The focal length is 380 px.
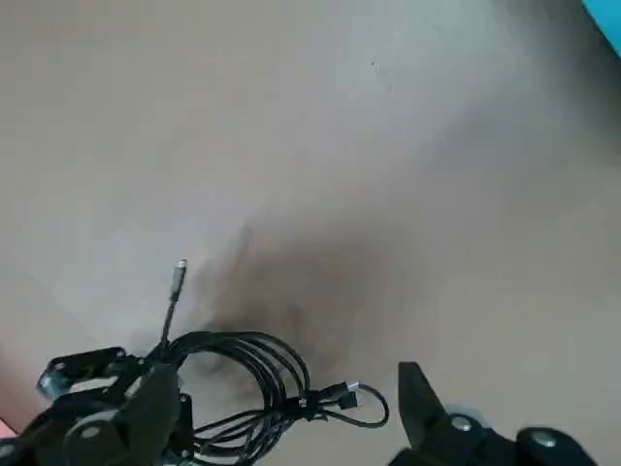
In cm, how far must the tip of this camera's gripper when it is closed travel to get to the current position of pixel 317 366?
28.5

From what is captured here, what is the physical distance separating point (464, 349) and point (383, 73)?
0.972ft

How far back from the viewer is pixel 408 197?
0.38m

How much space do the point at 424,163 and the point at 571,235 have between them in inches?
6.34

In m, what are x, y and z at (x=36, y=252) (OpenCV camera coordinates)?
(-0.320, 0.021, 0.433)

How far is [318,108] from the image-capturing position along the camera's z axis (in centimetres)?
36.6

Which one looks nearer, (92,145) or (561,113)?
(561,113)

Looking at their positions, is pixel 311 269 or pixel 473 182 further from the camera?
pixel 311 269

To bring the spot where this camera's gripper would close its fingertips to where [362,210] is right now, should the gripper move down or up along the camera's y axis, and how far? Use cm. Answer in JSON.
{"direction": "up", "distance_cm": 7.9}

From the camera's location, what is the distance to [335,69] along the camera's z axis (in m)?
0.36

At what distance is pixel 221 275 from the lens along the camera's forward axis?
0.41m

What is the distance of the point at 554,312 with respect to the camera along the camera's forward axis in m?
0.38

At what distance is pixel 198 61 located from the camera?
1.209ft

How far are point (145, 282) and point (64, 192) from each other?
132 millimetres

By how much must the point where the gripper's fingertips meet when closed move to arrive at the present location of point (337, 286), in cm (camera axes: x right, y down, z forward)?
(3.6, 0.1, 24.6)

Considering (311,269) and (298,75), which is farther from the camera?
(311,269)

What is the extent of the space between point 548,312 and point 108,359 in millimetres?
441

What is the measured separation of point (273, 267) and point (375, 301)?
0.377ft

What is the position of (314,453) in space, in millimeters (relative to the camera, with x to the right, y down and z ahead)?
(4, 263, 448)

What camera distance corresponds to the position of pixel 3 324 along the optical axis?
459mm

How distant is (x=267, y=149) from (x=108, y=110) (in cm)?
17.3

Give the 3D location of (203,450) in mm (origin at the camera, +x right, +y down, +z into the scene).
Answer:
(-114, 228, 393)

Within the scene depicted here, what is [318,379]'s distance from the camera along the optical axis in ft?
1.40

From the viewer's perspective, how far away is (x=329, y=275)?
1.314ft

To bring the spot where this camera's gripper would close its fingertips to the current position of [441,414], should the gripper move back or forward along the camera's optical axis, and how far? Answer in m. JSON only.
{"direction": "back", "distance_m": 0.052}
